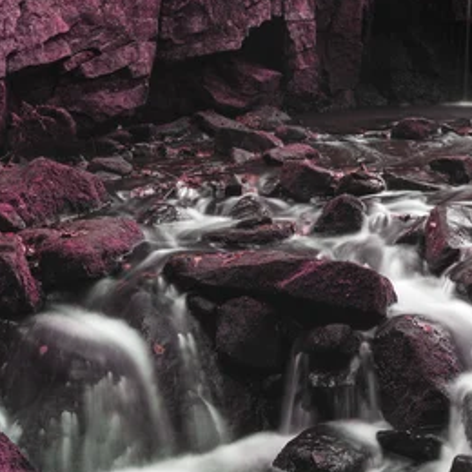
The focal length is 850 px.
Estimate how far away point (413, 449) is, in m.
4.734
